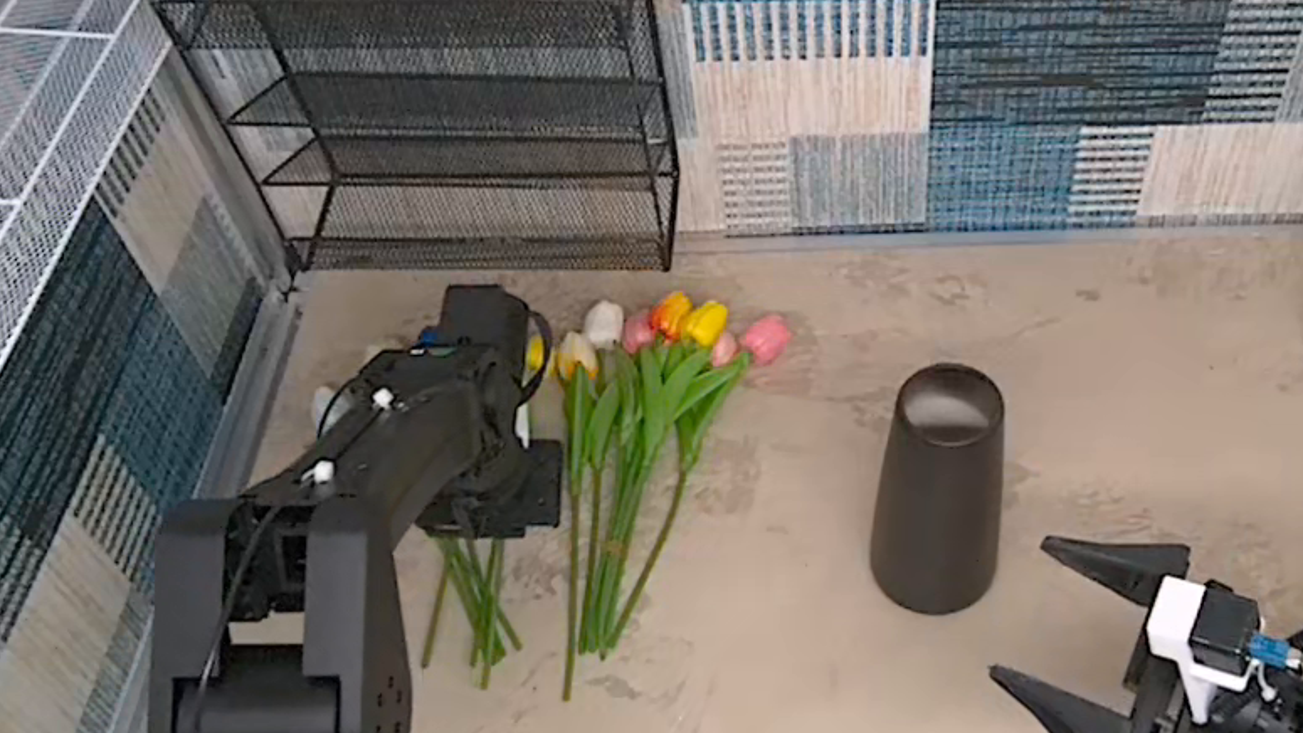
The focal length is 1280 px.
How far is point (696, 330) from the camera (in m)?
1.09
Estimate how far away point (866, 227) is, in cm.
127.6
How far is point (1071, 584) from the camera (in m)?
0.75
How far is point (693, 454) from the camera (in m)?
1.07
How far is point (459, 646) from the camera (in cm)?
96.8
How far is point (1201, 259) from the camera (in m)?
1.24
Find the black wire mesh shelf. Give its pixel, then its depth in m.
(411, 98), 1.139 m
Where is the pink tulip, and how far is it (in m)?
(765, 340), 1.128 m
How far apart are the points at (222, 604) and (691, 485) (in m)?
0.42
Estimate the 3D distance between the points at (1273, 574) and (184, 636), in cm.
93.3
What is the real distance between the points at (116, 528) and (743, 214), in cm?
60.3
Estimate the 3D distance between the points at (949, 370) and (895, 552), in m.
0.19
